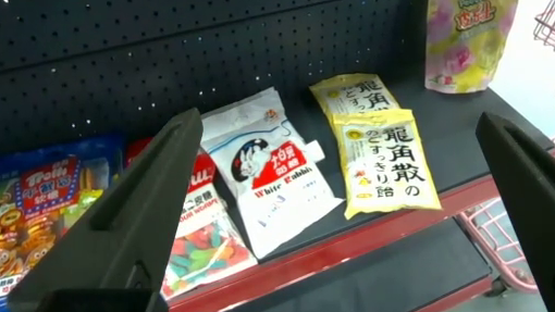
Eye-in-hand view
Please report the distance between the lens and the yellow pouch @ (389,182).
49.7 centimeters
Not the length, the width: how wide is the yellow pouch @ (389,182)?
12.3 centimeters
